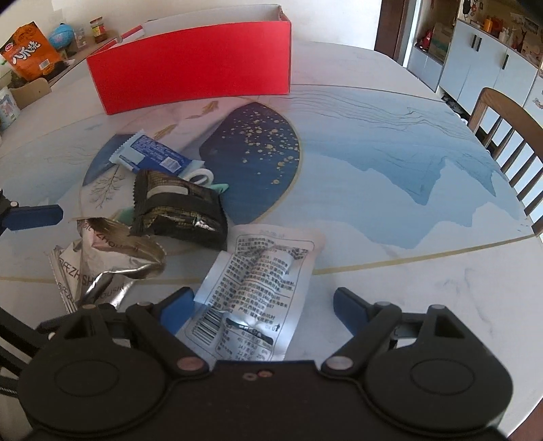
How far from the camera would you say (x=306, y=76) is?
13.56 inches

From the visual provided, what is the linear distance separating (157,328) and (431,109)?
0.45 m

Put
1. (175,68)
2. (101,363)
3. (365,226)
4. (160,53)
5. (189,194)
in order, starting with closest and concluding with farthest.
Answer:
(101,363), (189,194), (365,226), (160,53), (175,68)

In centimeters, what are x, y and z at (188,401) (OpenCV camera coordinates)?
(-1.6, 3.6, 4.4)

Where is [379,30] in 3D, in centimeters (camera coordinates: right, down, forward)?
(129.5, -228.2, 195.6)

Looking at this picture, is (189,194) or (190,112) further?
(190,112)

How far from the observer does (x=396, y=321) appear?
76mm

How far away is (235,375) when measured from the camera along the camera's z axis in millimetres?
53

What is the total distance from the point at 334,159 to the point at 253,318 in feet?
0.55

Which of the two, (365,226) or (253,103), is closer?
(365,226)

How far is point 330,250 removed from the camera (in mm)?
177

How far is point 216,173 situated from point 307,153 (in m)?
0.09

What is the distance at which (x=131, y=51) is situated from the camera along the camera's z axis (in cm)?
22.2

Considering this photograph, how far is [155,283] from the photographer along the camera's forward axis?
163 millimetres

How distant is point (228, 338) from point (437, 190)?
23.4cm

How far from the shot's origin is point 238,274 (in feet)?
0.51

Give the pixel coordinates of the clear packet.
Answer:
(254, 288)

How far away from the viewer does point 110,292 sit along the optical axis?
13.4cm
